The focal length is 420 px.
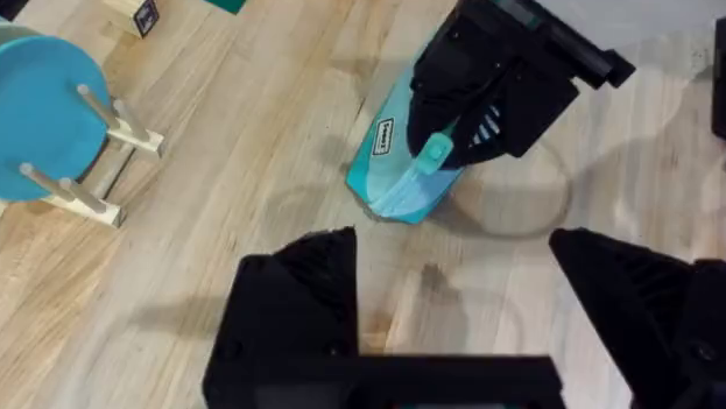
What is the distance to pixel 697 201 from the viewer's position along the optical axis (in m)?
0.452

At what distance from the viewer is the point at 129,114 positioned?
0.311 m

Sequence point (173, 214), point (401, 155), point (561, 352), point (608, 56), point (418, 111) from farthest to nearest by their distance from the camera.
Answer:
point (561, 352)
point (173, 214)
point (401, 155)
point (418, 111)
point (608, 56)

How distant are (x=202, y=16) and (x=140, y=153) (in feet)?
0.494

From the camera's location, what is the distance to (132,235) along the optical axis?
33.8cm

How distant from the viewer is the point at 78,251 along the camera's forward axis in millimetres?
327

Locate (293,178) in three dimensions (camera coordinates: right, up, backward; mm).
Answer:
(-62, 23, -377)

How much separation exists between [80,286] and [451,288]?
0.976 feet

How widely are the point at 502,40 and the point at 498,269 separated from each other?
0.729ft

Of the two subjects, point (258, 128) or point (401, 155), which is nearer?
point (401, 155)

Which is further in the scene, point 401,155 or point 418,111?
point 401,155

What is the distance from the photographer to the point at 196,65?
393mm

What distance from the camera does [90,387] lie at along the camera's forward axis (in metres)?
0.302

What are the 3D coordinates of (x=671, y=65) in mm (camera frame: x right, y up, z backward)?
(365, 164, -506)

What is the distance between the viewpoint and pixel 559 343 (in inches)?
14.82

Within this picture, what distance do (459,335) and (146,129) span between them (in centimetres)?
31.1

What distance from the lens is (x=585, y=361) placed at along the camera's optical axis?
37.5 centimetres

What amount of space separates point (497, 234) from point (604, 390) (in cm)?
16.1

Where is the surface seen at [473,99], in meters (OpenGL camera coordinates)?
(0.069, 0.065, -0.266)

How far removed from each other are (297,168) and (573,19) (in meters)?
0.245

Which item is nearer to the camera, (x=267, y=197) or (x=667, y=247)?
(x=267, y=197)

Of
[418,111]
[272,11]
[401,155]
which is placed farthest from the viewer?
[272,11]

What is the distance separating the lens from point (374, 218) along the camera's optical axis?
38.0 cm
